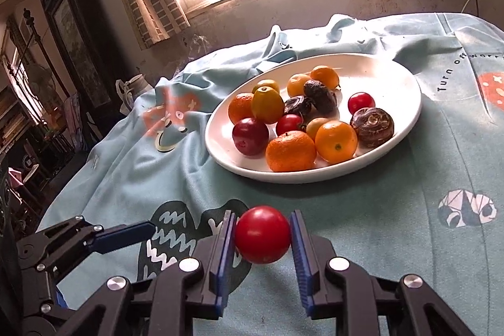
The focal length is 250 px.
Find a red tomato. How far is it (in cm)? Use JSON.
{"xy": [263, 235], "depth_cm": 11.3}
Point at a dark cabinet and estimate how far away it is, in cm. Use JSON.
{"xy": [70, 25], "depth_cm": 111.1}
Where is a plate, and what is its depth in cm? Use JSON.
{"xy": [396, 82], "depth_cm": 26.3}
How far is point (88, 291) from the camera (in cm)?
19.9
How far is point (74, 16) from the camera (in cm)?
104.8
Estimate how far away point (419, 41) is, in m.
0.293
